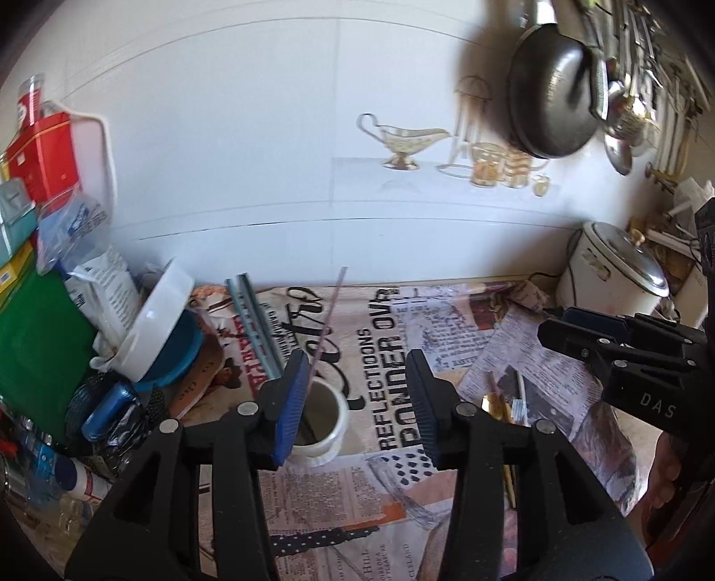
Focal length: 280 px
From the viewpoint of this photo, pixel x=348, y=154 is 338 millimetres away.
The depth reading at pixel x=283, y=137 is 308 millimetres.
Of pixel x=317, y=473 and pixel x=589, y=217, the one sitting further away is pixel x=589, y=217.
